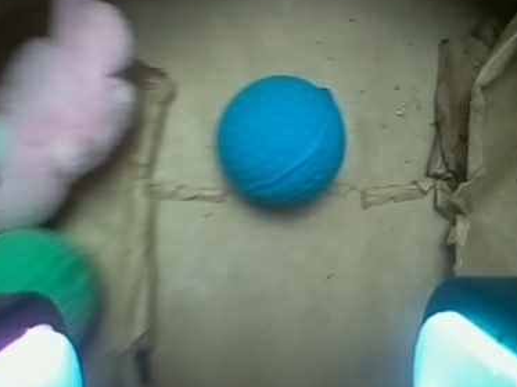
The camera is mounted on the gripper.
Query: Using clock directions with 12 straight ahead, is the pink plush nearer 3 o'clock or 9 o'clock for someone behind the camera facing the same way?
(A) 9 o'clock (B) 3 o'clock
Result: A
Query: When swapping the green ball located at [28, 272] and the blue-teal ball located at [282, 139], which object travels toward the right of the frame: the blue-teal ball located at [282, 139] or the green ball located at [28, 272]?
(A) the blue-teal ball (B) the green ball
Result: B
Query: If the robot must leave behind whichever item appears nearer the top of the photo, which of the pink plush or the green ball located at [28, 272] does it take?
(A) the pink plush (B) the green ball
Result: B
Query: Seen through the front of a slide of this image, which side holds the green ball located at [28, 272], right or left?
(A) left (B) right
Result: A
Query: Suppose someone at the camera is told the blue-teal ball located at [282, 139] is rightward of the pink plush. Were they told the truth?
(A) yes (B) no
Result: A
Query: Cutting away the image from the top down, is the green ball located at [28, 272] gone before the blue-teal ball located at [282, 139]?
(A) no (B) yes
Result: A
